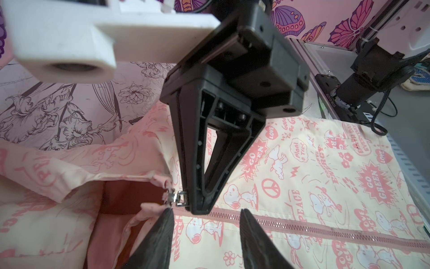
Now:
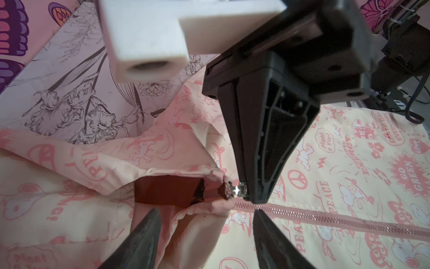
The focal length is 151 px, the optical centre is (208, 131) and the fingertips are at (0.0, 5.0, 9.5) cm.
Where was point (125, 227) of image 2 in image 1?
[83, 239]
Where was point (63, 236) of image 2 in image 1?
[13, 249]
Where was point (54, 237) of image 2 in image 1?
[3, 250]
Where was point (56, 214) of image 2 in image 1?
[8, 225]
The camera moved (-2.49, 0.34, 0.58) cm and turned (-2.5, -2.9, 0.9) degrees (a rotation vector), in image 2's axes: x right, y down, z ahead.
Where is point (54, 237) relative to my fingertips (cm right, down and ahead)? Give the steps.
Match in image 1: (3, 250)
Lens distortion: small
With the camera's turn undone = (3, 250) rotated by (2.5, 2.9, -0.9) degrees = (31, 236)
Parallax in x = 31 − 54 = -23 px
Pixels from centre = 31 − 208 = -177 px
Depth = (focal length × move right − pixels from centre × move ahead) / parallax = (151 × (-2.49) − (-177) × 0.58) / (-23) = (-375.99 − (-102.66)) / (-23) = -273.33 / (-23) = 11.9 cm
Right of the camera ≈ -12.3 cm
Down from the camera ≈ 7.8 cm
From the fingertips = (right, down, depth) − fingertips = (-12.3, 7.8, 11.9) − (0.0, 5.0, 9.5) = (-12.3, 2.8, 2.4) cm
Between the fingers? no
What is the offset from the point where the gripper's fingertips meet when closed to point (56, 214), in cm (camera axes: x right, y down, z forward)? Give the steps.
Match in image 1: (8, 225)
Lens distortion: small
With the camera's turn undone = (8, 225) rotated by (2.5, 2.9, -0.9) degrees = (34, 214)
Parallax in x = 34 − 56 = -22 px
Pixels from centre = 34 − 208 = -174 px
Depth = (focal length × move right − pixels from centre × move ahead) / parallax = (151 × (-2.49) − (-174) × 0.58) / (-22) = (-375.99 − (-100.92)) / (-22) = -275.07 / (-22) = 12.5 cm
Right of the camera ≈ -12.7 cm
Down from the camera ≈ 6.4 cm
From the fingertips = (right, down, depth) − fingertips = (-12.7, 6.4, 12.5) − (0.0, 5.0, 9.5) = (-12.7, 1.4, 3.0) cm
Between the fingers? no
